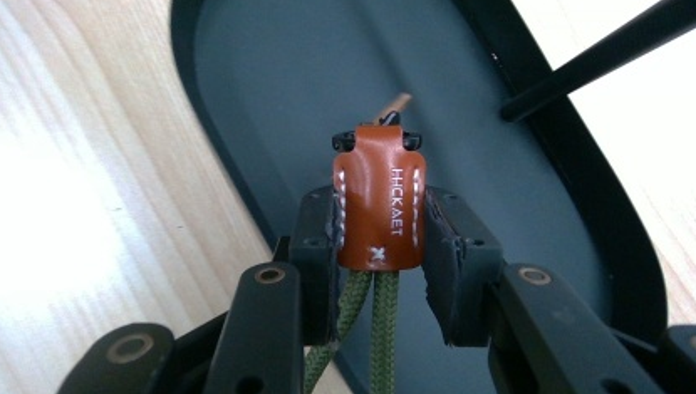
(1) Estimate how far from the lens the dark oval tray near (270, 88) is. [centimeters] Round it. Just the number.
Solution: 19
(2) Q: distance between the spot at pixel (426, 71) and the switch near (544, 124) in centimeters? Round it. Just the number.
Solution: not in frame
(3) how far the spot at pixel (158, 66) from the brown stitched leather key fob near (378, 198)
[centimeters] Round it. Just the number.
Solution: 16
